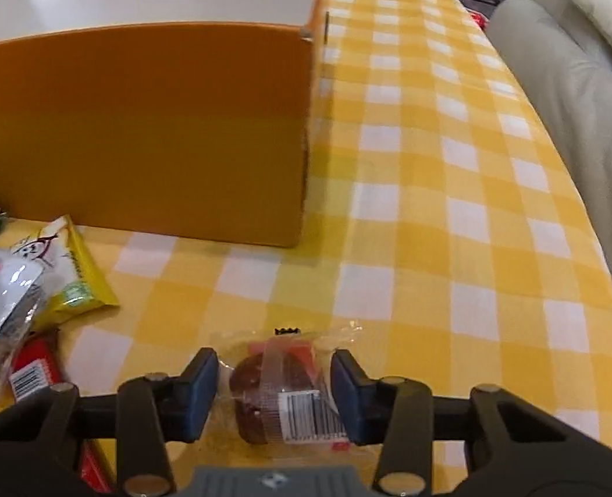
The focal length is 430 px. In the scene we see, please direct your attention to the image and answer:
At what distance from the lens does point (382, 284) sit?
0.201m

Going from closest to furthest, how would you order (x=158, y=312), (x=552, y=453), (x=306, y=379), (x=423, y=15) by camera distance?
(x=552, y=453), (x=306, y=379), (x=158, y=312), (x=423, y=15)

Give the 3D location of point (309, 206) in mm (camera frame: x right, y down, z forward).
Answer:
(2, -22, 231)

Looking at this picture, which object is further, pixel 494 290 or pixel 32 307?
pixel 494 290

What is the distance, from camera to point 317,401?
0.122 metres

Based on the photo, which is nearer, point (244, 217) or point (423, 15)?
point (244, 217)

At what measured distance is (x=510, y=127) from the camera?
11.96 inches

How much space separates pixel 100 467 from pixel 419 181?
0.719 ft

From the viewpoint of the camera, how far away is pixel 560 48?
53.0cm

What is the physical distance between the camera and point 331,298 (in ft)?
0.639

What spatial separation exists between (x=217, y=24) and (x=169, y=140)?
0.183 ft

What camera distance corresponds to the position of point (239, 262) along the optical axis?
0.206 meters

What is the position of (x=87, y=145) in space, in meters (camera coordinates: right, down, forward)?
(-0.095, -0.046, 0.171)

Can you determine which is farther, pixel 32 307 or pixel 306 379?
pixel 32 307

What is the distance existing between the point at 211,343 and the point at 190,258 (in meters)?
0.048

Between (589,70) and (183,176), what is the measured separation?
57.6cm

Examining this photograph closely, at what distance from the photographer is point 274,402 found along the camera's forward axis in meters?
0.123

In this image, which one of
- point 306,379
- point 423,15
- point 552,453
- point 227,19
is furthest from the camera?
point 423,15

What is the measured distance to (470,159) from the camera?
0.884ft

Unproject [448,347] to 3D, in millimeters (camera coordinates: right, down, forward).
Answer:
(63, 43, 182)

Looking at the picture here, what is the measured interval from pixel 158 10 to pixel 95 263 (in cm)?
23.3

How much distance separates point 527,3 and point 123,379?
0.868m

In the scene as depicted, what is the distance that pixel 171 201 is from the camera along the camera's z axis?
0.637 feet
